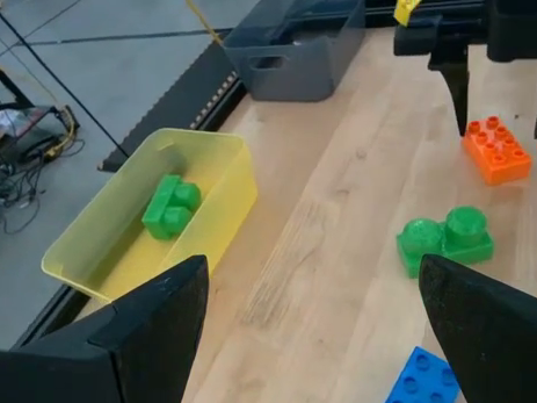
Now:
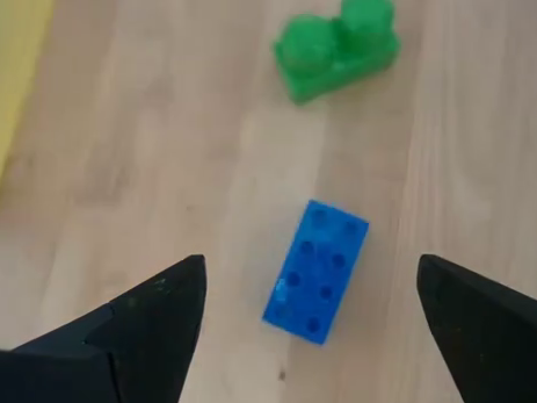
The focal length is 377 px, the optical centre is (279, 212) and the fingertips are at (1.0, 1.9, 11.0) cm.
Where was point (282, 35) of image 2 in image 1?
[402, 230]
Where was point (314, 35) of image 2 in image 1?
[426, 231]
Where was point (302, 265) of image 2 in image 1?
[405, 395]
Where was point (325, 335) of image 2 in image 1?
out of view
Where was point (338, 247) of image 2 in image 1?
[436, 388]
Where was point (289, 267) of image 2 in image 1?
[393, 397]
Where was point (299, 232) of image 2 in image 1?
[404, 370]
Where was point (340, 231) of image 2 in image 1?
[438, 376]
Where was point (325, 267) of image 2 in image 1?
[425, 400]
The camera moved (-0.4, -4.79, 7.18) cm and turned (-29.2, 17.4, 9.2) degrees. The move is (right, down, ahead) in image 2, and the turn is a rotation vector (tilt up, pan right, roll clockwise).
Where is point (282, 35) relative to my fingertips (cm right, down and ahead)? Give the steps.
Same point in image 1: (402, 230)
Lens distortion: small
With the camera's turn undone = (402, 230) rotated by (29.2, -17.4, -9.2) degrees = (274, 15)
Parallax in y = 15 - 35 = -20 px
Pixels from centre = 15 - 212 = -197 px
Depth = (focal length × move down - pixels from centre × move ahead) / parallax = (377 × (-4.79) - (-197) × 7.18) / (-20) = (-1805.83 - (-1414.46)) / (-20) = -391.37 / (-20) = 19.6 cm
Right of the camera = (x - centre x) × depth / focal length = (282 - 279) × 19.6 / 377 = 0.2 cm
Down from the camera = (y - centre y) × depth / focal length = (35 - 212) × 19.6 / 377 = -9.2 cm
From the fingertips = (right, down, depth) - fingertips = (0.2, -9.2, 19.6) - (1.0, 1.9, 11.0) = (-0.8, -11.1, 8.6) cm
Between the fingers? no
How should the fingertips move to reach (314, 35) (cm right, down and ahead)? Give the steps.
Same point in image 1: (426, 231)
Lens distortion: small
With the camera's turn undone = (426, 231) rotated by (29.2, -17.4, -9.2) degrees = (298, 14)
Parallax in y = 14 - 35 = -21 px
Pixels from centre = 14 - 212 = -198 px
Depth = (focal length × move down - pixels from centre × move ahead) / parallax = (377 × (-4.79) - (-198) × 7.18) / (-21) = (-1805.83 - (-1421.64)) / (-21) = -384.19 / (-21) = 18.3 cm
Right of the camera = (x - centre x) × depth / focal length = (314 - 279) × 18.3 / 377 = 1.7 cm
Down from the camera = (y - centre y) × depth / focal length = (35 - 212) × 18.3 / 377 = -8.6 cm
From the fingertips = (right, down, depth) - fingertips = (1.7, -8.6, 18.3) - (1.0, 1.9, 11.0) = (0.7, -10.5, 7.3) cm
Between the fingers? no
